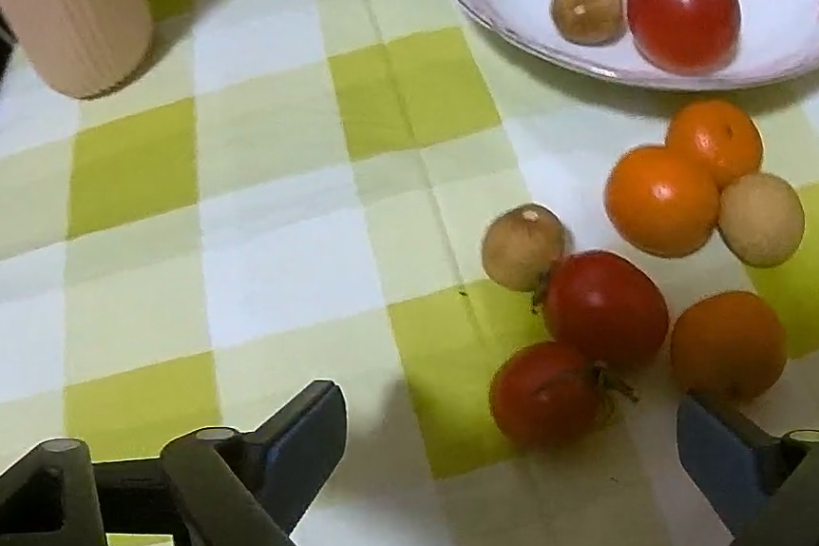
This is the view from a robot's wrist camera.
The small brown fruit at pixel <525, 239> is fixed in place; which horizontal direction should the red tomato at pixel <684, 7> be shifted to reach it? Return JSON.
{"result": "left"}
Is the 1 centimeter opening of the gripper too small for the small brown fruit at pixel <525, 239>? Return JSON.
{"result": true}
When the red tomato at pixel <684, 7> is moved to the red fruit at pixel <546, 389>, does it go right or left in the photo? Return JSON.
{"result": "left"}
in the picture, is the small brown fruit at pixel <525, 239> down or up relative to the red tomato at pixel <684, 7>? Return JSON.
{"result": "down"}
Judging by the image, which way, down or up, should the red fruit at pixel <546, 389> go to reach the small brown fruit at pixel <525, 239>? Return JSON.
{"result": "up"}
